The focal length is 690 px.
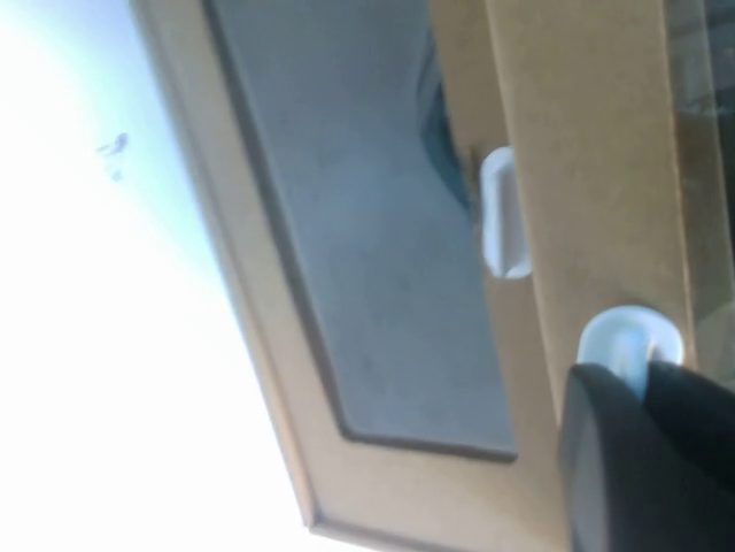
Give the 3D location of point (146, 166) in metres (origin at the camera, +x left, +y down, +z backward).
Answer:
(0.076, -0.042, -0.250)

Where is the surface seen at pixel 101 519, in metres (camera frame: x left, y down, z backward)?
(0.084, 0.078, -0.230)

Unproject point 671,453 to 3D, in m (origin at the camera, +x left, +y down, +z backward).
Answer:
(-0.033, 0.018, -0.074)

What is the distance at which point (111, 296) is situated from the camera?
0.778ft

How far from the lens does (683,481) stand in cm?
6.3

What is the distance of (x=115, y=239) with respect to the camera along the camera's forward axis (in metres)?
0.24

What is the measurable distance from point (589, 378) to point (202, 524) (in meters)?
0.20

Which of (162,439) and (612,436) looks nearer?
(612,436)

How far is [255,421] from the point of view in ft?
0.95

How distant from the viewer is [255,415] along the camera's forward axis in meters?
0.29

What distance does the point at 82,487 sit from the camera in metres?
0.23

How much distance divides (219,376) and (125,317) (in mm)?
49

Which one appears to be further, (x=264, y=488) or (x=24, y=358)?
(x=264, y=488)

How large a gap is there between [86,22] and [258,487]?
18.8 cm

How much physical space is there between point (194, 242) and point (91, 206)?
0.147 feet

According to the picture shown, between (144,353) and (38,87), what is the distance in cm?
9.3

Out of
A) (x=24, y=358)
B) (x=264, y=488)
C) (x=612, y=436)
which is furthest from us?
(x=264, y=488)

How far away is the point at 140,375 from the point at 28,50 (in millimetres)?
111

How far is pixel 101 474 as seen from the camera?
0.23m

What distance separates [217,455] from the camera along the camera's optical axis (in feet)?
0.90

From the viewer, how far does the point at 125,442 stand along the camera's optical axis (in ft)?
0.79

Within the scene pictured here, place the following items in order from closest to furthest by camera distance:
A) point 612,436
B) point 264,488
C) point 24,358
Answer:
point 612,436 → point 24,358 → point 264,488

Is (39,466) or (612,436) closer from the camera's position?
(612,436)
